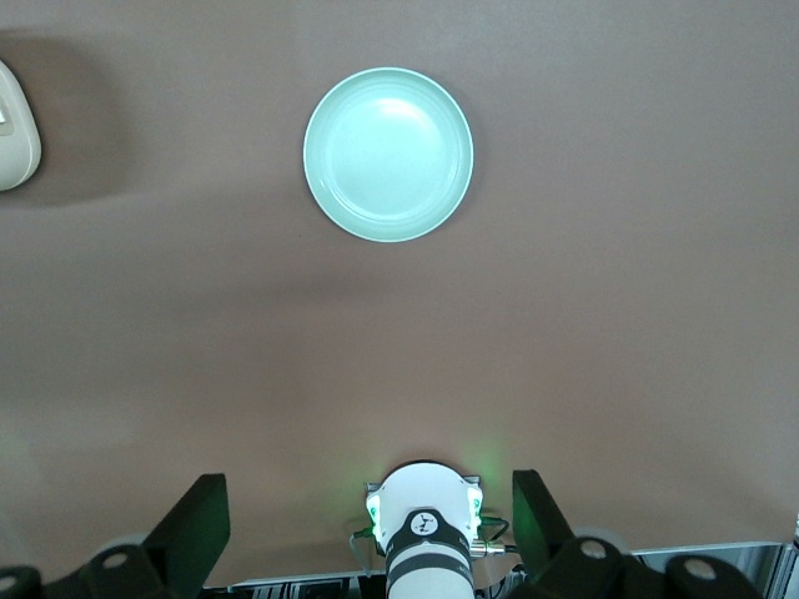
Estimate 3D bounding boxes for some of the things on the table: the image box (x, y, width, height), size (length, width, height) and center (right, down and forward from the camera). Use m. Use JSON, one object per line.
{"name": "light turquoise plate", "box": [303, 67, 170, 175], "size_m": [0.193, 0.193, 0.017], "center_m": [-0.013, -0.168, 0.574]}

